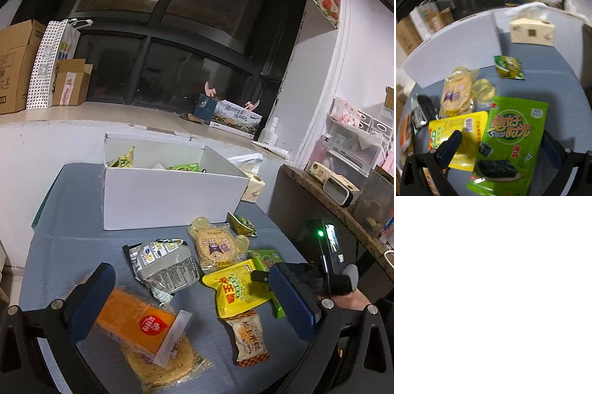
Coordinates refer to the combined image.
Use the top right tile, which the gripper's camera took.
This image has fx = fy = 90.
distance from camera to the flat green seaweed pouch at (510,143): 3.3 inches
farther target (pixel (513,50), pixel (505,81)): pixel (513,50)
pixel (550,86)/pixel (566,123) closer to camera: pixel (566,123)
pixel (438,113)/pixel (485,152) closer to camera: pixel (485,152)
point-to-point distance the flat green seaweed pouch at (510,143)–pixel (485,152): 1.1 inches
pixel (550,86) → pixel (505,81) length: 3.3 inches
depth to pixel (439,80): 8.4 inches
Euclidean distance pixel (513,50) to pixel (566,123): 8.4 inches
